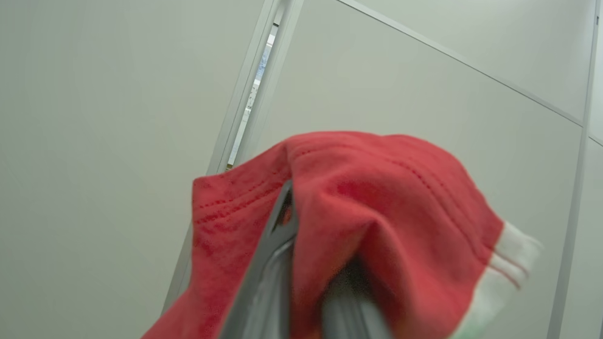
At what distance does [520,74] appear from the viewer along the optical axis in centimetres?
93.5

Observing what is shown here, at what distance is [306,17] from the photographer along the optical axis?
26.13 inches

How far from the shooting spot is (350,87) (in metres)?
0.701

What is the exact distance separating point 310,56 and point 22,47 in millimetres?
520

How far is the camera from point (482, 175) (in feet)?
2.661

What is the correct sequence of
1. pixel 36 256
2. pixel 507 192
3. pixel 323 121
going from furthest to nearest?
pixel 507 192 → pixel 323 121 → pixel 36 256

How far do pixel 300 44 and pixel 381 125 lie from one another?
270 millimetres

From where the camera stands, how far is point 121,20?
541 mm

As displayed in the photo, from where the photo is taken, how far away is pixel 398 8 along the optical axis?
0.752m

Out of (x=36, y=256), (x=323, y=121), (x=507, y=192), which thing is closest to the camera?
(x=36, y=256)

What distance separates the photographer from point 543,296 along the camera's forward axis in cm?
76.3

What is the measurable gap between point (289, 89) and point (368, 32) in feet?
0.849

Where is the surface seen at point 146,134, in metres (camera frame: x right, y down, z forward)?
(-0.287, -0.065, 0.554)

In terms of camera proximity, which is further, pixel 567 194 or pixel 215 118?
pixel 567 194

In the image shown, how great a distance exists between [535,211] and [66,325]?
111.1 centimetres

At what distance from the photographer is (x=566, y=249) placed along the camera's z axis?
0.799 metres

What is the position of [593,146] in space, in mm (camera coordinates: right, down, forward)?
(895, -72, 857)

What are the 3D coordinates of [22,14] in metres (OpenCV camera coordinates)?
(-0.472, -0.263, 0.486)

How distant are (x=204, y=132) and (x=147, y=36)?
204mm

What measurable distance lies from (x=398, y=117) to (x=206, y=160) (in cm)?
47.5

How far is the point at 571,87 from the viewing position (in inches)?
35.47

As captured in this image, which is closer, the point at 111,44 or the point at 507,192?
the point at 111,44
